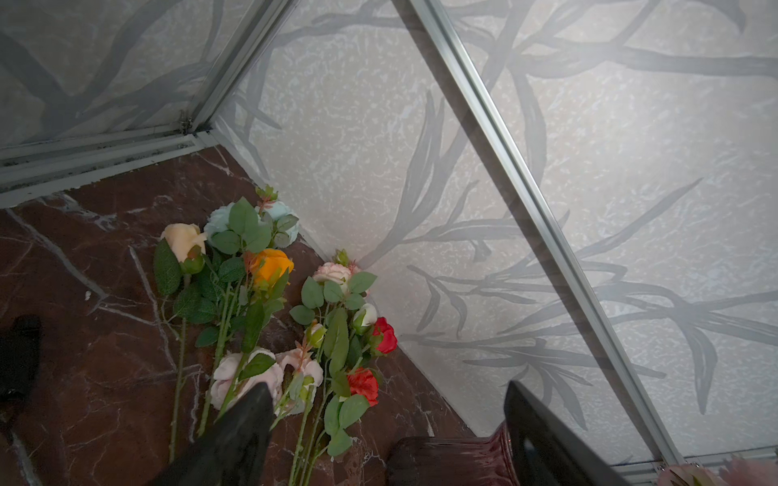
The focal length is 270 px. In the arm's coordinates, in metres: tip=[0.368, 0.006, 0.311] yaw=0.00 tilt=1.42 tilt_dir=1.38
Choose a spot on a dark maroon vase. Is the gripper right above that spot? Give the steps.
Dark maroon vase: at (446, 461)
Where the gripper would land: below the image
Gap right in the image ~ 0.367 m
Gap up in the image ~ 0.070 m
Image right, in the arm's axes = (cos(yaw), sin(yaw)) = (cos(0.00), sin(0.00)) = (1.000, 0.000)
Image up, in the arm's axes = (-sin(yaw), cos(yaw)) = (0.000, 1.000)
Move = gap right * image right + gap up * image up = 0.367 * (1.000, 0.000) + 0.070 * (0.000, 1.000) = (0.367, 0.070) m
Target = tip + move = (0.368, 0.006) + (0.367, 0.070) = (0.735, 0.076) m
Length of the move = sqrt(0.367**2 + 0.070**2) = 0.374 m
Lined up (within 0.02 m)? 0.374 >= 0.02, so no
